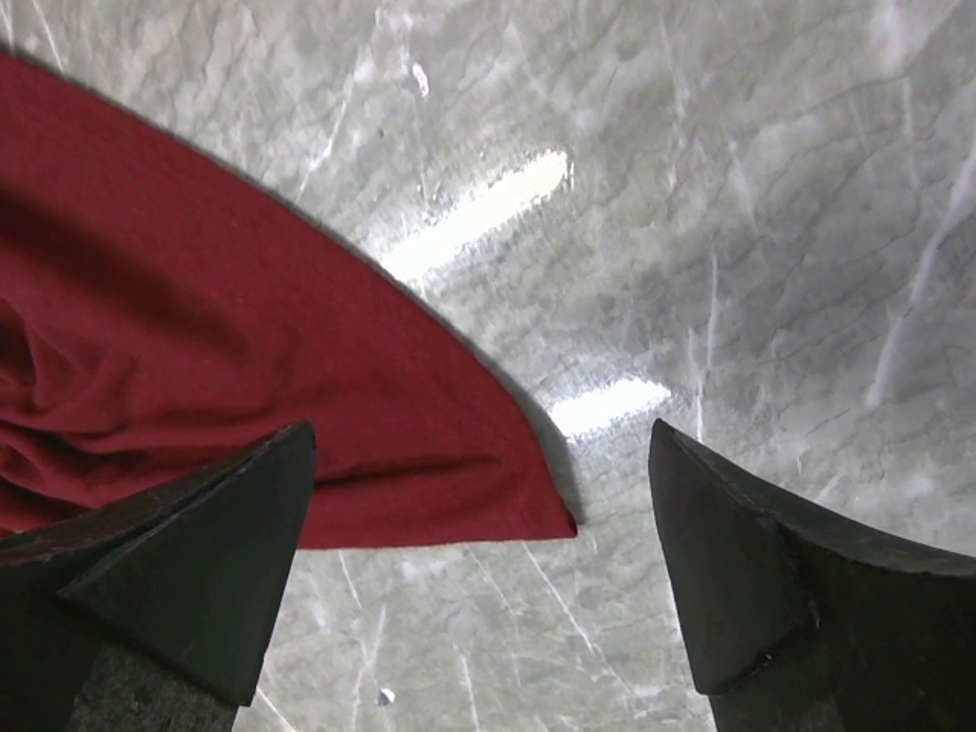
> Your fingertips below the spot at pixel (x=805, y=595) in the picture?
No
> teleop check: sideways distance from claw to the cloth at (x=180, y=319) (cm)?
Left by 12.4 cm
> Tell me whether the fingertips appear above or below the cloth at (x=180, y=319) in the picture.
Below
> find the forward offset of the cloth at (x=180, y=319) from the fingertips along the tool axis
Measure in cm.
About 8.4 cm
